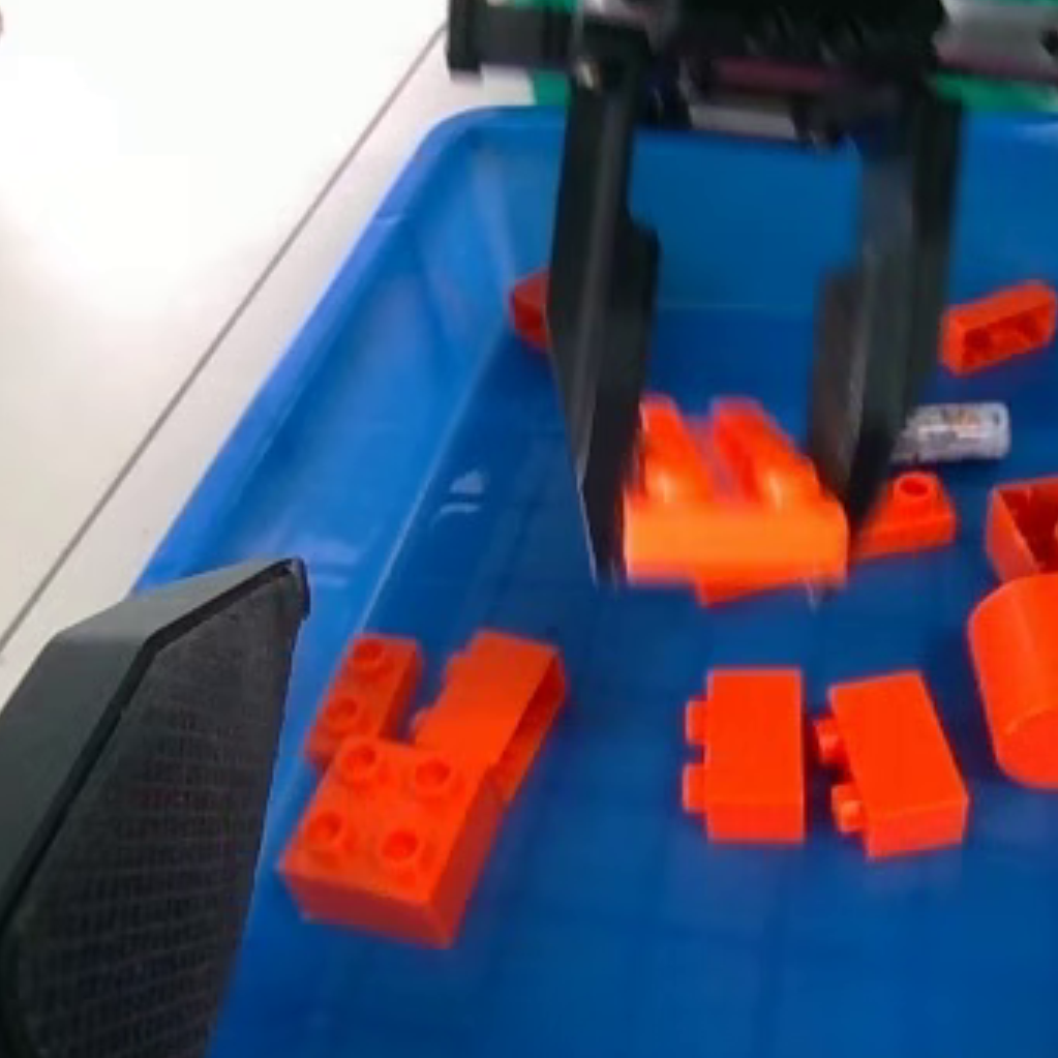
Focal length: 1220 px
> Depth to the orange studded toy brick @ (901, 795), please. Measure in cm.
21.5
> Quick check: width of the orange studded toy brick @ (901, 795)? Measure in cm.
2.0
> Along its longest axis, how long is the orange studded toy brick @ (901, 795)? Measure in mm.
32
